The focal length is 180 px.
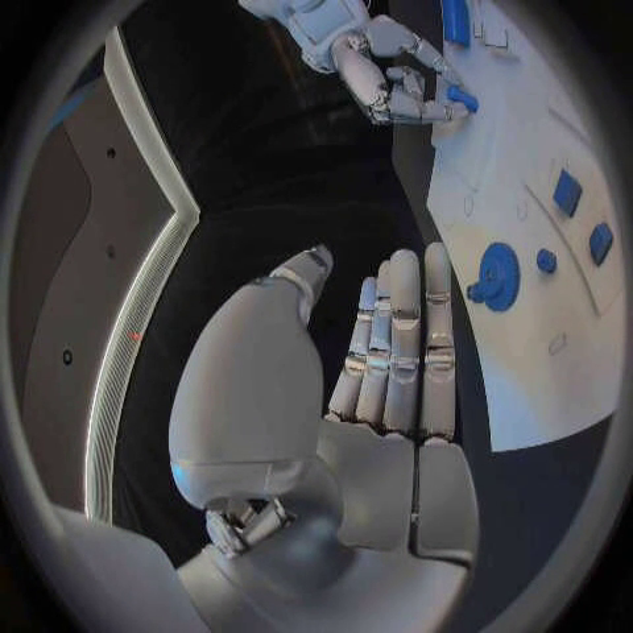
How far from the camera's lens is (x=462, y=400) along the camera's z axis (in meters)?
0.225

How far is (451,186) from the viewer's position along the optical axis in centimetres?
21.3

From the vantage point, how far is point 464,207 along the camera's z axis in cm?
18.7

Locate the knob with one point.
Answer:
(496, 276)

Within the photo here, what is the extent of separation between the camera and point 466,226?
19.4cm

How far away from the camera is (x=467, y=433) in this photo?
0.198 meters

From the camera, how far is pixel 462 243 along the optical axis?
214 mm
